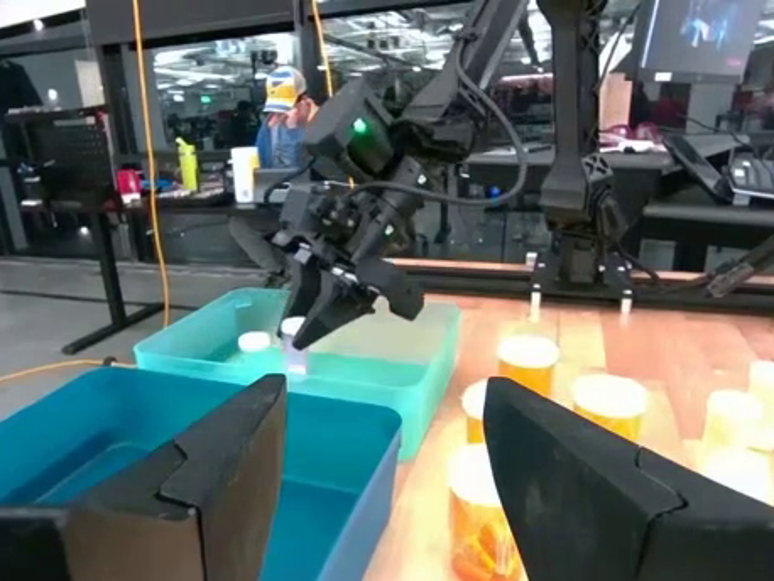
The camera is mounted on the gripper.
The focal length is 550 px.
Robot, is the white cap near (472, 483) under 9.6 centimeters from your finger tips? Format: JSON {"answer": false}
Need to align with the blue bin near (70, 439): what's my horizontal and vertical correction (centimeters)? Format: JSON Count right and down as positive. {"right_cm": -21.7, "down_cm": 18.0}
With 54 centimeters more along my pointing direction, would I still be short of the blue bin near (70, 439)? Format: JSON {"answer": false}
